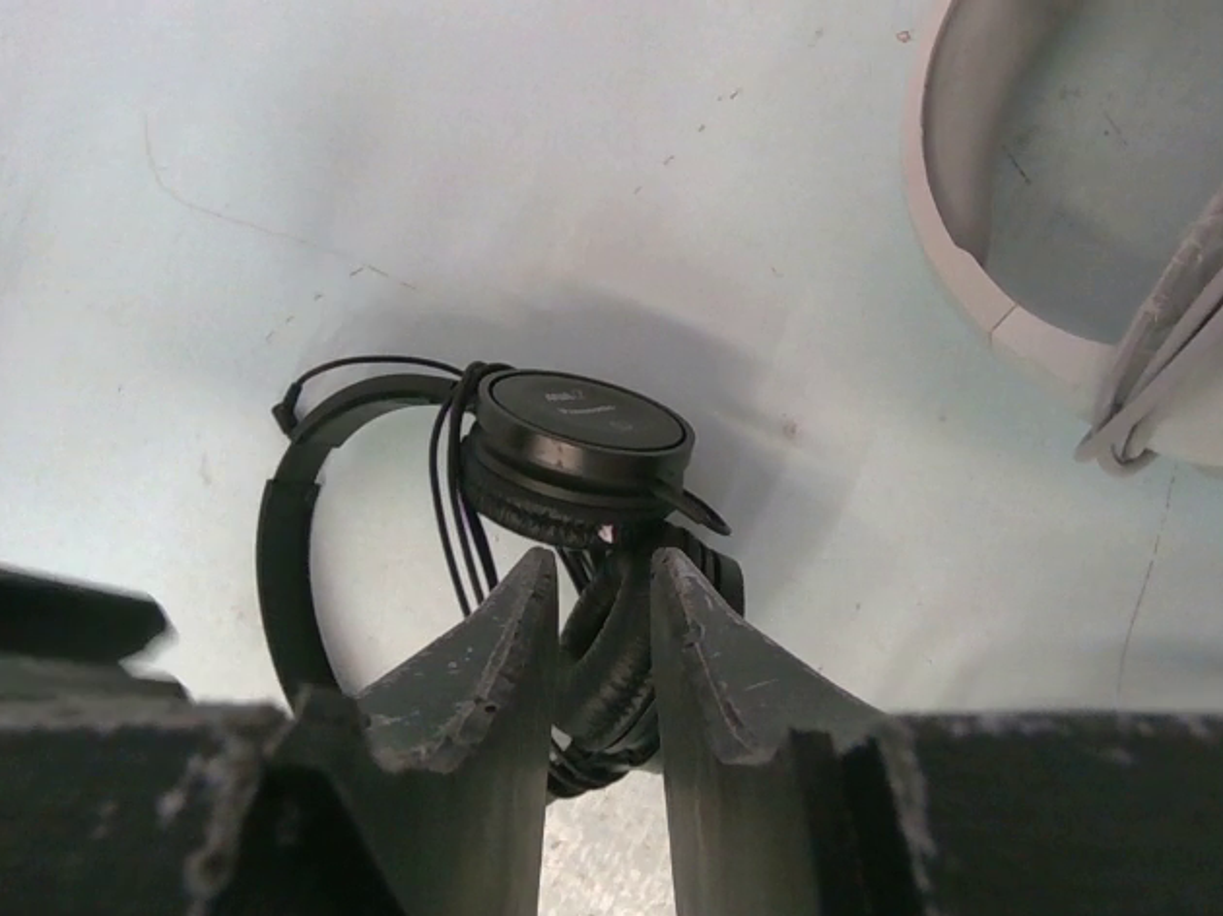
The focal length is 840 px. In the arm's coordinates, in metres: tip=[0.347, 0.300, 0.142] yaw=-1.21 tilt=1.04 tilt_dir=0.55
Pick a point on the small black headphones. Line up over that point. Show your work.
Small black headphones: pixel (565, 464)
Where the gripper would land: (736, 569)
Offset right in the image ≈ -0.032 m
Offset up in the image ≈ 0.027 m
Image right, in the arm's axes = (cos(yaw), sin(yaw)) = (cos(-1.21), sin(-1.21)) = (0.353, -0.936)
Image up, in the arm's axes = (-sin(yaw), cos(yaw)) = (0.936, 0.353)
Move = offset right × image right + offset up × image up = -0.032 × (0.353, -0.936) + 0.027 × (0.936, 0.353) = (0.014, 0.039) m
Goal = tip + move = (0.347, 0.300) + (0.014, 0.039) = (0.361, 0.339) m
Length of the move = √(0.014² + 0.039²) = 0.041 m
Already lined up (within 0.02 m)? 0.041 ≥ 0.02, so no
